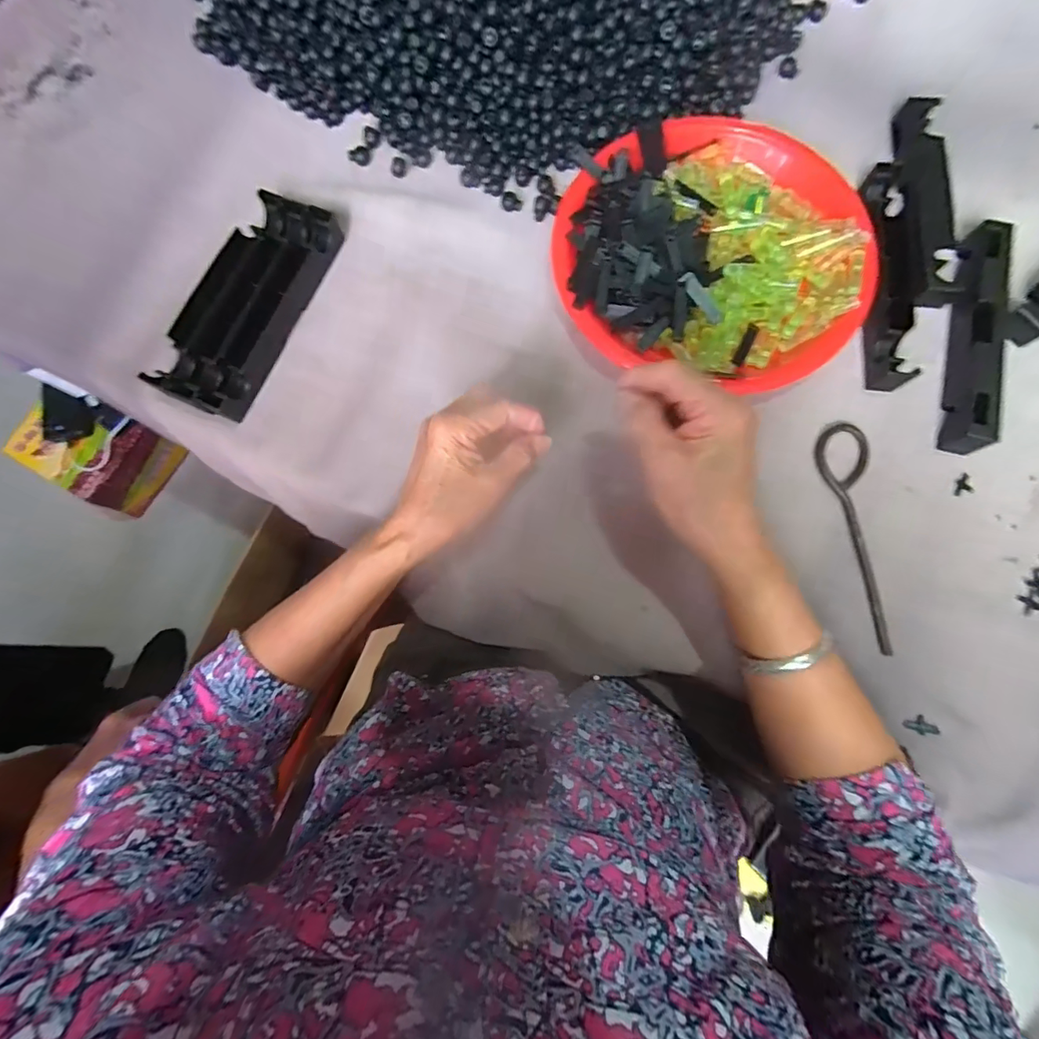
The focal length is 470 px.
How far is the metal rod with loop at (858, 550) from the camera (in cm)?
36.2
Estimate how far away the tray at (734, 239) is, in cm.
40.2
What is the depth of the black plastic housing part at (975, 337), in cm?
37.8
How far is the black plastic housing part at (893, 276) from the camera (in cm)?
39.2
